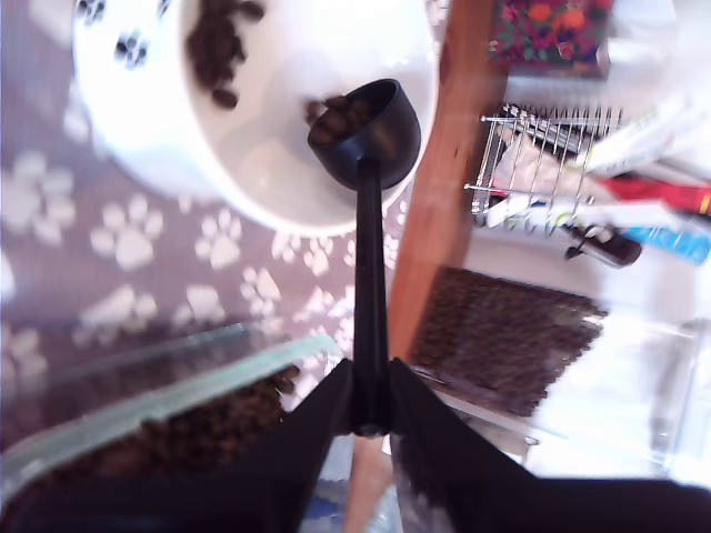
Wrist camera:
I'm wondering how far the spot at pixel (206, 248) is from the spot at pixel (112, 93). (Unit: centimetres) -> 9.1 centimetres.
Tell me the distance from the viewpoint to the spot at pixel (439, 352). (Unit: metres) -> 0.563 metres.
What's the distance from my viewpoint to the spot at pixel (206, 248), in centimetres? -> 25.9 centimetres.
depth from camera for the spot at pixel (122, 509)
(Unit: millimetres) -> 53 millimetres.
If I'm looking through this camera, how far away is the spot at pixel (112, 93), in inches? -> 7.3 inches.
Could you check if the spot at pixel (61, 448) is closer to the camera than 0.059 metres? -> No.
